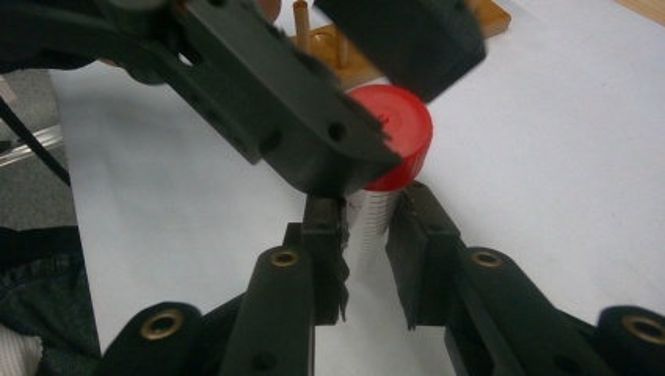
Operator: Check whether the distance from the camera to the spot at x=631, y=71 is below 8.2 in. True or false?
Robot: false
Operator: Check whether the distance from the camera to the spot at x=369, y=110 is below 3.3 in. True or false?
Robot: true
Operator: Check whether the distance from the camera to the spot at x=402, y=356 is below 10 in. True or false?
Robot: true
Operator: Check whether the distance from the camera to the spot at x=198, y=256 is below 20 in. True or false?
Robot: true
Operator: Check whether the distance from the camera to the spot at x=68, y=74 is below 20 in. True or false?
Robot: true
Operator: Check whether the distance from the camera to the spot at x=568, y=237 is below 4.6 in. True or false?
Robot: false
